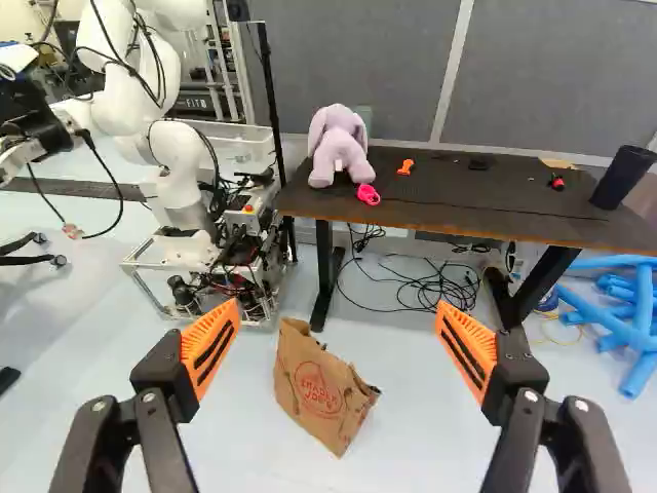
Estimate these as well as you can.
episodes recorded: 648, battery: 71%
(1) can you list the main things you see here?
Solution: there's a paper bag, a dark-topped table, a plush toy, a dark cup-like container, a white robot arm, loose black cables and some blue foam-like tubes.
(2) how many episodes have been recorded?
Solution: 648 episodes
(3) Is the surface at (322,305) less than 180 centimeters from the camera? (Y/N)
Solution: Y
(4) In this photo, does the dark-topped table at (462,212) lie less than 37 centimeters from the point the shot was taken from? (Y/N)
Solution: N
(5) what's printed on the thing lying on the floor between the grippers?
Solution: it has a round red logo with lettering on it.
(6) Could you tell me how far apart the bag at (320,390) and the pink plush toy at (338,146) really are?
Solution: Estimated: 75.1 centimeters.
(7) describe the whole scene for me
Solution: it looks like a robotics lab with a pale floor and grey wall panels. a white robot arm stands on a wheeled-looking frame at the left, next to a dark table with a plush toy and a few small items on it. two orange-tipped grippers reach in from the bottom, with a paper bag on the floor between them and blue tubes piled at the right.
